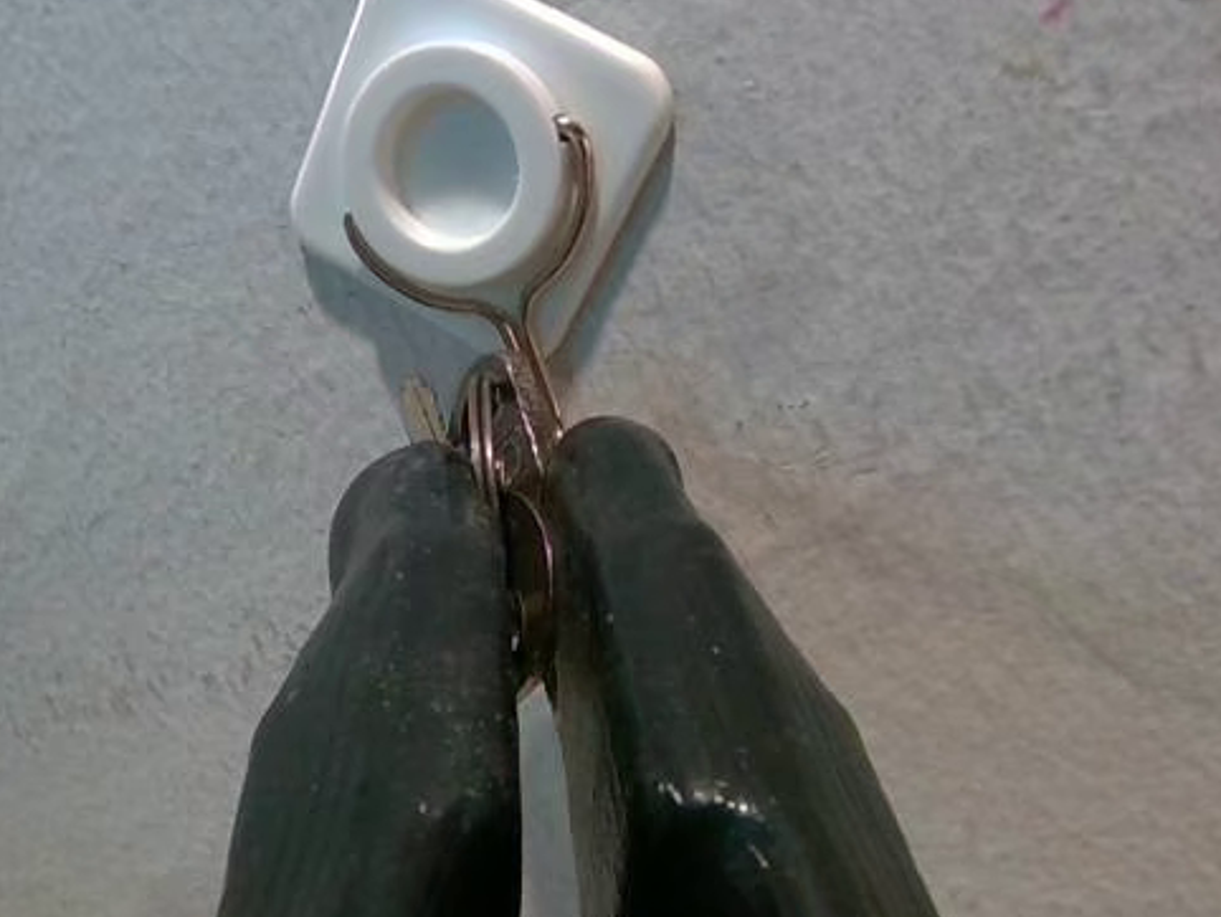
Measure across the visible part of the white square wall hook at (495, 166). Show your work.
Physical size ~ 4.0 cm
Opposite edges: (332, 83), (618, 229)
Size in the image = sqrt((618 - 332)**2 + (229 - 83)**2) = 321 px
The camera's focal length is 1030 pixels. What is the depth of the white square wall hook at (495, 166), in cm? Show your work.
Distance = focal length * physical size / size in the image = 1030 * 4.0 / 321 = 12.8 cm
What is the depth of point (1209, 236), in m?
0.102
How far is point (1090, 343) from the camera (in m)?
0.109
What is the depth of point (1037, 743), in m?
0.126
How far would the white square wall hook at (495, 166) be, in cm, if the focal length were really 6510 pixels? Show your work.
Distance = focal length * physical size / size in the image = 6510 * 4.0 / 321 = 81.1 cm
